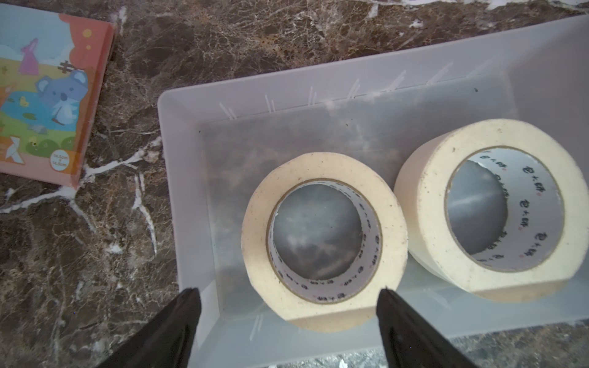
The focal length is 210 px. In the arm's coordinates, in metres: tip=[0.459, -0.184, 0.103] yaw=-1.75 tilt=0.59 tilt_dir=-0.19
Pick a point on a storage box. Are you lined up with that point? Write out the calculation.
Storage box: at (363, 108)
Spot straight below the gripper: (288, 257)
Gap right in the image ≈ 0.067 m
Gap up in the image ≈ 0.123 m
Image right, in the arm's axes = (cos(yaw), sin(yaw)) = (cos(-1.75), sin(-1.75)) = (-0.178, -0.984)
Image up, in the arm's axes = (-sin(yaw), cos(yaw)) = (0.984, -0.178)
Move = gap right × image right + gap up × image up = 0.067 × (-0.178, -0.984) + 0.123 × (0.984, -0.178) = (0.109, -0.088) m
New position = tip + move = (0.459, -0.184) + (0.109, -0.088) = (0.568, -0.272) m
Distance to move = √(0.109² + (-0.088)²) = 0.140 m
Lined up (within 0.02 m)? 0.140 ≥ 0.02, so no
